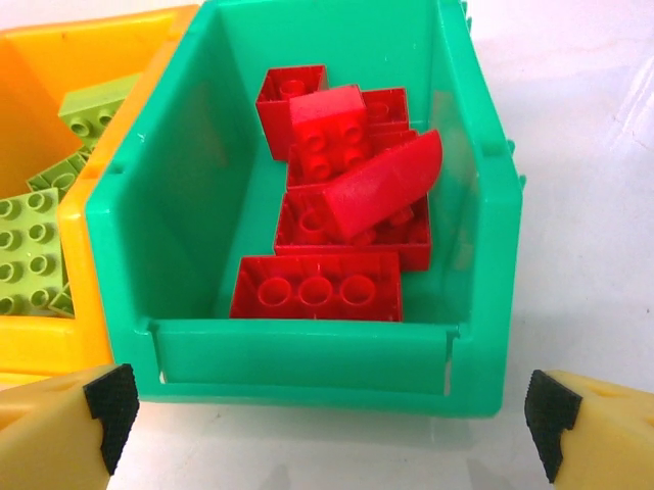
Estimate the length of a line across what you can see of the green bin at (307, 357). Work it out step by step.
Actual size ~ 12.1 cm
Edge pixels: (94, 189), (521, 212)
Size in pixels = sqrt((521 - 94)**2 + (212 - 189)**2) = 428 px
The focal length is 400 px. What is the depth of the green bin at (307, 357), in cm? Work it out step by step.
Depth = focal length * actual size / size in pixels = 400 * 12.1 / 428 = 11.3 cm
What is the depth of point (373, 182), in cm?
13.8
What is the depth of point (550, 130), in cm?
22.0
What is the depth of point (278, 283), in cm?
15.7
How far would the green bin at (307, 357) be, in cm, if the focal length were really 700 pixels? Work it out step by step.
Depth = focal length * actual size / size in pixels = 700 * 12.1 / 428 = 19.8 cm
